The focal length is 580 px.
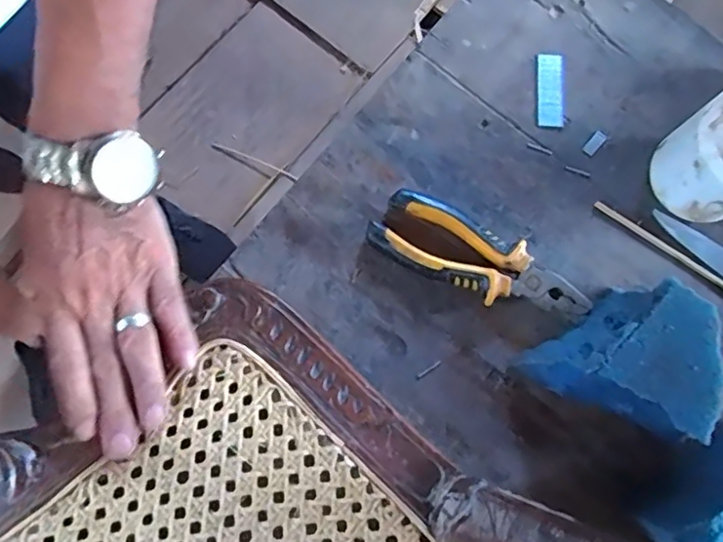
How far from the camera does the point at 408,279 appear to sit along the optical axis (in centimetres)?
42.1

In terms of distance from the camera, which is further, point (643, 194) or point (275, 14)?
point (275, 14)

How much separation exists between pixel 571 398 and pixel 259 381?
8.53 inches

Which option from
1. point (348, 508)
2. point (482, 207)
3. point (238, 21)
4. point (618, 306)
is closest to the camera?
point (348, 508)

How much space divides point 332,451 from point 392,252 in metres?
0.14

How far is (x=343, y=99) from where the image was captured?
1200mm

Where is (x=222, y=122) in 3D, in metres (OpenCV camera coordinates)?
(-0.280, -0.301, 1.175)

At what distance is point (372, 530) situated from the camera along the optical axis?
13.66 inches

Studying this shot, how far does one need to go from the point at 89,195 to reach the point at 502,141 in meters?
0.29

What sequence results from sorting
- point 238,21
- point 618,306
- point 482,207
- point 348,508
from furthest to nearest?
point 238,21, point 482,207, point 618,306, point 348,508

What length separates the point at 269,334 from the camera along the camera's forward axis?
37.5 cm

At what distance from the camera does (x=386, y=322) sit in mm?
414

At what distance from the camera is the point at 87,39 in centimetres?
32.1

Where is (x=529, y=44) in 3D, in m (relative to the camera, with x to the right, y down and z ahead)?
(0.135, -0.182, 0.459)

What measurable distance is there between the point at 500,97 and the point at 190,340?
29.4cm

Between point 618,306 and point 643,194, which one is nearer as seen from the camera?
point 618,306

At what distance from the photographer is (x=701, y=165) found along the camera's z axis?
36.9 centimetres

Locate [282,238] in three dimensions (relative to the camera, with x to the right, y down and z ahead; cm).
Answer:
(-5.8, -2.4, 42.4)

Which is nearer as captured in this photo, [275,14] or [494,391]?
[494,391]

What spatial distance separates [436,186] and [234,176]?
808 millimetres

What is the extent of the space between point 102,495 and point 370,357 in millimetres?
188

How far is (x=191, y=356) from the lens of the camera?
0.37 meters

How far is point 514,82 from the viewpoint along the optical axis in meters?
0.46
